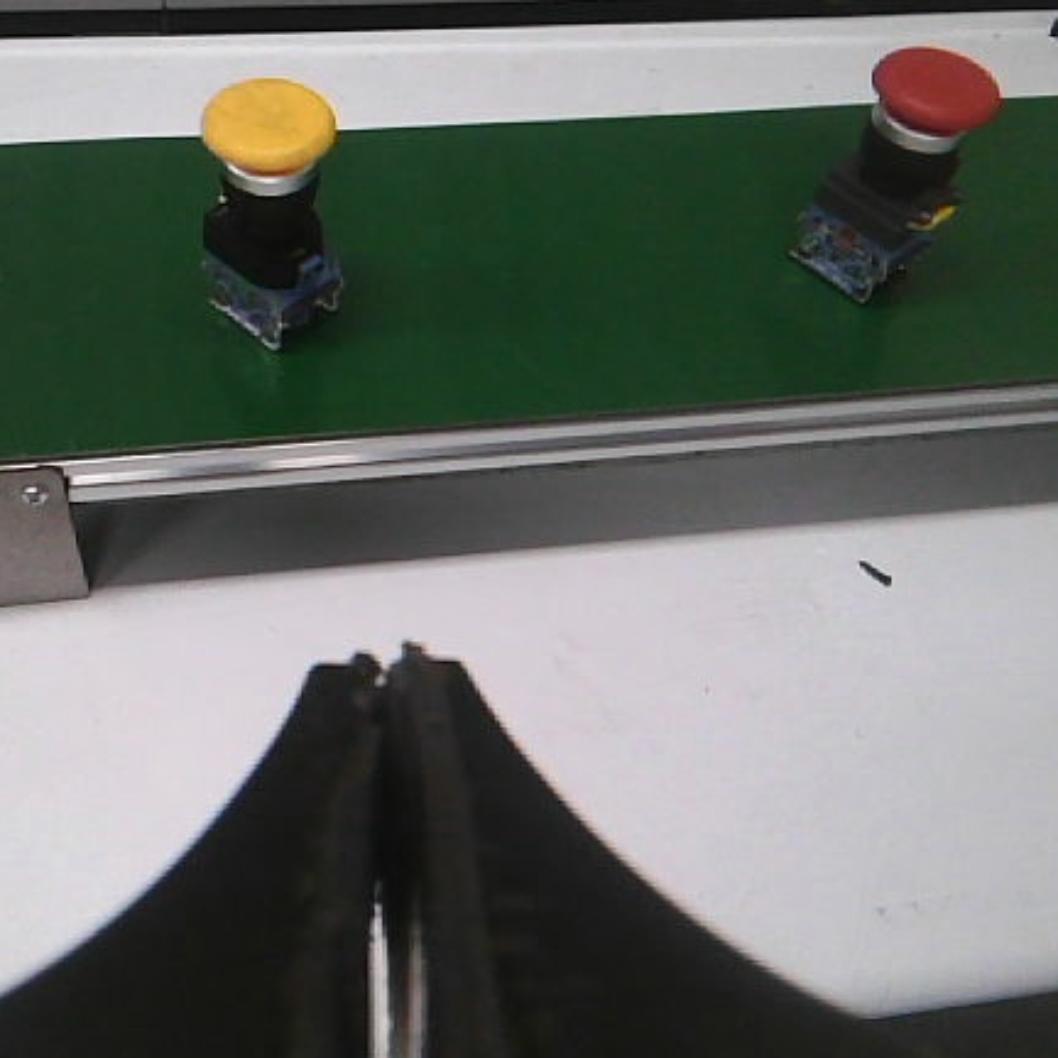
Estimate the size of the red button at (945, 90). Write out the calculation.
Actual span ~ 3.6 cm
Opposite edges: (877, 90), (997, 90)
Apparent span = 997 - 877 = 120 px
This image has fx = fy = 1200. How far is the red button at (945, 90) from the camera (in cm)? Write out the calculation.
Distance from the camera = focal length * actual span / apparent span = 1200 * 3.6 / 120 = 36.0 cm
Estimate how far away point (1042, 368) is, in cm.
40.5
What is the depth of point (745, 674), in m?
0.409
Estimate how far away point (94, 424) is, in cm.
36.4
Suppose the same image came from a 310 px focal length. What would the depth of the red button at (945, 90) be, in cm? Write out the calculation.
Distance from the camera = focal length * actual span / apparent span = 310 * 3.6 / 120 = 9.3 cm
